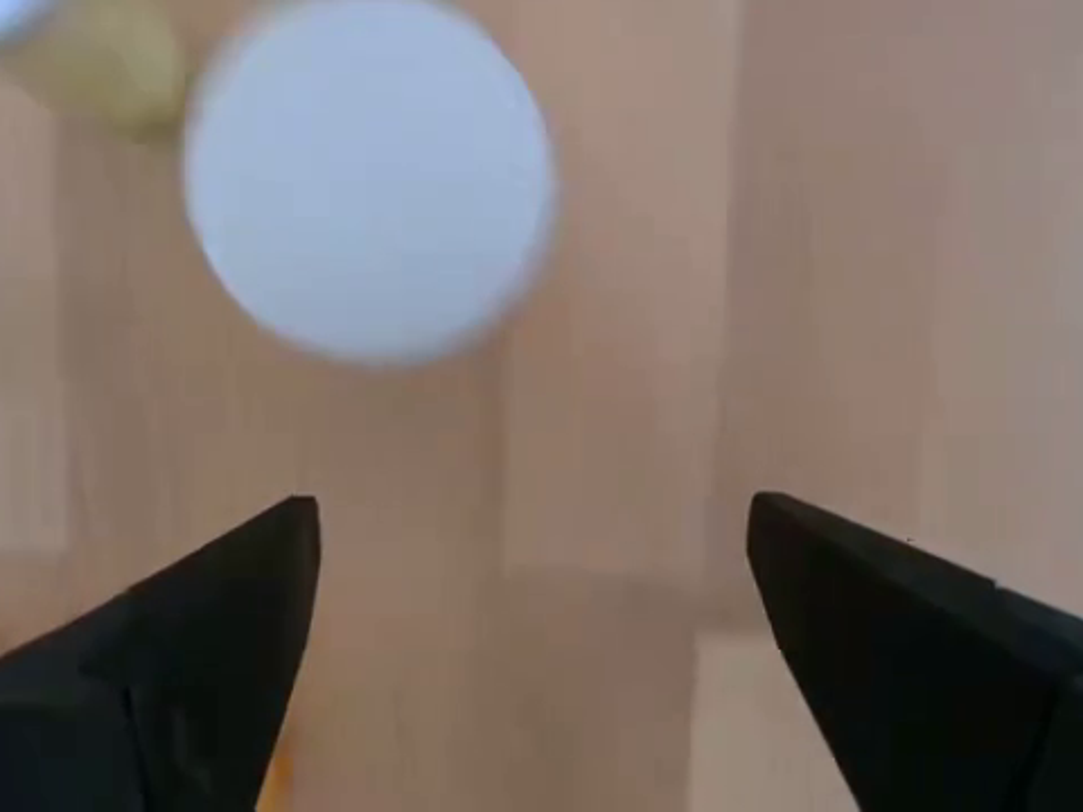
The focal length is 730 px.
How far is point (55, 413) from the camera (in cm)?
15.8
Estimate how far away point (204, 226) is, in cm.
8.8
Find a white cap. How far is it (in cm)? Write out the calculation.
Pixel: (366, 208)
Opposite edges: (186, 182), (556, 182)
Apparent span = 556 - 186 = 370 px
True span ≈ 4.6 cm
Depth = focal length * true span / apparent span = 730 * 4.6 / 370 = 9.1 cm
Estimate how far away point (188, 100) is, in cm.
14.7
